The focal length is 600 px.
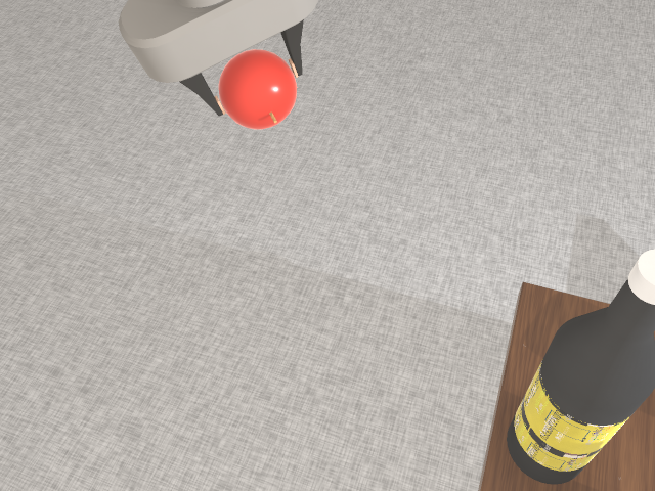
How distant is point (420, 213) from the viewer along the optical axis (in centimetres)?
161.8

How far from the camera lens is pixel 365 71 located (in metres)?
2.01

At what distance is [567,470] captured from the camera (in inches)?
21.15

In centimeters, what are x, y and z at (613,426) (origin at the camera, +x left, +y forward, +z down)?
(-21.8, 45.7, 13.8)

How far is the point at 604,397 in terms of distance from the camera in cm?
42.3

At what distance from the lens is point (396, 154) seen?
1760 mm

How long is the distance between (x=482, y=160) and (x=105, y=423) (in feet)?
3.95

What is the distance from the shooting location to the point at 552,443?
1.658ft

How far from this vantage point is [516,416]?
1.853 feet

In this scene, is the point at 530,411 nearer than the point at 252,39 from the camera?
No

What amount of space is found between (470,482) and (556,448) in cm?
74.5

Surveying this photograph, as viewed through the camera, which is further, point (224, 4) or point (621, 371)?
point (621, 371)

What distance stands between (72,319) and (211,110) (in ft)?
2.65

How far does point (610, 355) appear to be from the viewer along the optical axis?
408mm

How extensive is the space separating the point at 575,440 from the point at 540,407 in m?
0.04

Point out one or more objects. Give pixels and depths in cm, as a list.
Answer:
- bottle (588, 383): 42.5 cm

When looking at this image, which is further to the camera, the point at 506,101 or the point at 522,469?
the point at 506,101

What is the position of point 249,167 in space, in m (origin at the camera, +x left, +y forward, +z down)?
(0.230, 1.761, -0.230)
